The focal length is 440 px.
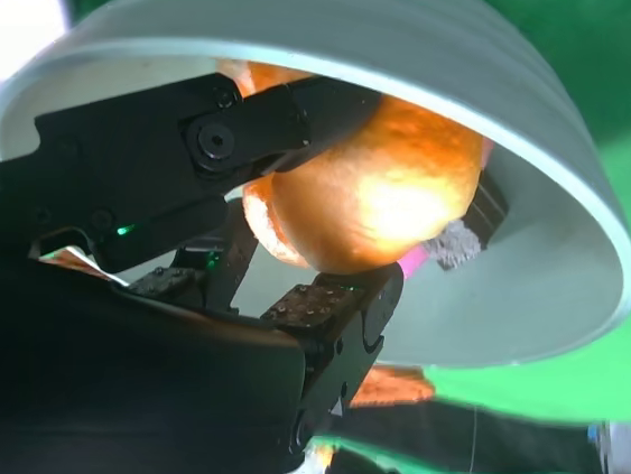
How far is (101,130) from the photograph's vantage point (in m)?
0.07

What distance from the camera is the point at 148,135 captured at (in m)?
0.07

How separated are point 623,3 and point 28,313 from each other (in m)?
0.18

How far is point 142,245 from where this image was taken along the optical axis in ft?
0.25

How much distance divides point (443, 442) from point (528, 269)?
925 mm

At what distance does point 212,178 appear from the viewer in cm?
8.0

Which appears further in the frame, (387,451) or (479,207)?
(387,451)

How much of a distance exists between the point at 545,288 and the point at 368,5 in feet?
0.44

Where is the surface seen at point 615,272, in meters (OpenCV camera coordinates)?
(0.085, 0.010, 0.123)

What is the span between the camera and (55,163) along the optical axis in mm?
66

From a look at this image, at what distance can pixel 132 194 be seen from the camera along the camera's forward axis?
7.2 centimetres

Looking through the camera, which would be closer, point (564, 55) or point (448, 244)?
point (564, 55)

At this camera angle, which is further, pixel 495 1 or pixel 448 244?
pixel 448 244

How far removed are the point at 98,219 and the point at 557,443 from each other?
123.1cm

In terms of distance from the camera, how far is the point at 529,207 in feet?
0.59

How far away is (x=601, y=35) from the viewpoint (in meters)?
0.15

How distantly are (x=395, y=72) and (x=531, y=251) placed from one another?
0.463 feet

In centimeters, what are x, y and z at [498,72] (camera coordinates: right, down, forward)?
(3.4, -3.1, 8.1)

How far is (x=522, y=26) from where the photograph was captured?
5.90 inches

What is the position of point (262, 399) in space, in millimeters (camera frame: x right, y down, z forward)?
(-9, 26, 70)

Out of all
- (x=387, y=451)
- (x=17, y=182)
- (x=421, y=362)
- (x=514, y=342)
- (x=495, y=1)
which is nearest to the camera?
(x=17, y=182)

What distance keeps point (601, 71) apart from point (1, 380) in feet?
0.63

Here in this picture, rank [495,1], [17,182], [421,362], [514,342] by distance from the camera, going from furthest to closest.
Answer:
[421,362] > [514,342] > [495,1] > [17,182]
